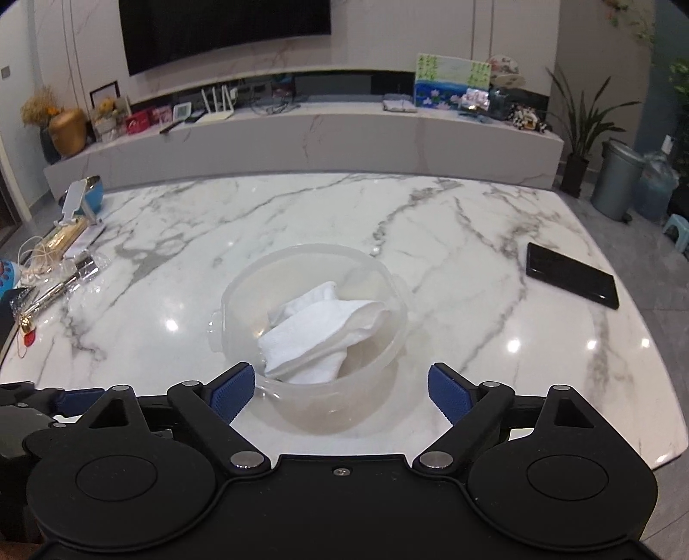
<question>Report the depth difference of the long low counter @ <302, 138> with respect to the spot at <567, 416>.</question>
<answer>138.0 centimeters</answer>
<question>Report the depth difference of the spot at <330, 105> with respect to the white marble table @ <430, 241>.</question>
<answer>101.0 centimeters</answer>
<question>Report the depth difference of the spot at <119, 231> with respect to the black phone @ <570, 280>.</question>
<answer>14.3 centimeters</answer>
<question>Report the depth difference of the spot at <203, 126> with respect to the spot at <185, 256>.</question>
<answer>95.9 centimeters</answer>
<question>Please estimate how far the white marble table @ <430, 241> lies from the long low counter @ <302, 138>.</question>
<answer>124.4 centimeters</answer>
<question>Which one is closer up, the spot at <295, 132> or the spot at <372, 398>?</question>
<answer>the spot at <372, 398></answer>
